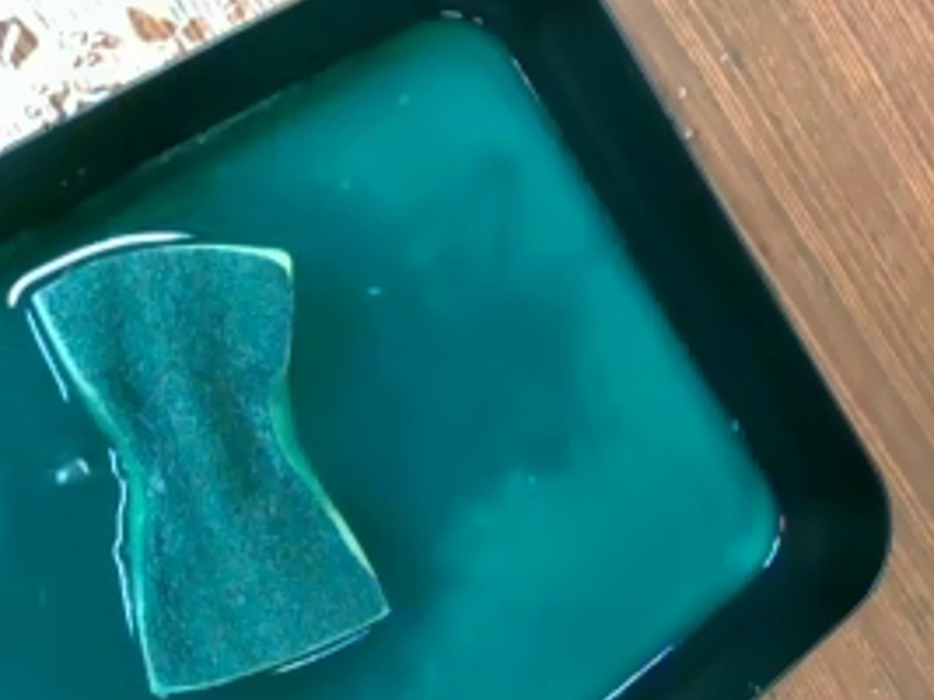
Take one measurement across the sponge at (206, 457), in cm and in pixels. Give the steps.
Actual size ≈ 9.0 cm
Edge pixels: (147, 245), (267, 670)
Apparent size = sqrt((267 - 147)^2 + (670 - 245)^2) = 442 px
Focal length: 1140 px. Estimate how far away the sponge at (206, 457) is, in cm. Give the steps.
Depth = focal length * actual size / apparent size = 1140 * 9.0 / 442 = 23.2 cm
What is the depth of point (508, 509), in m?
0.287
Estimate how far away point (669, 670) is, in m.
0.297
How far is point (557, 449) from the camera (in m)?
0.293
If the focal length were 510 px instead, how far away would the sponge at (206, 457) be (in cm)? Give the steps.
Depth = focal length * actual size / apparent size = 510 * 9.0 / 442 = 10.4 cm
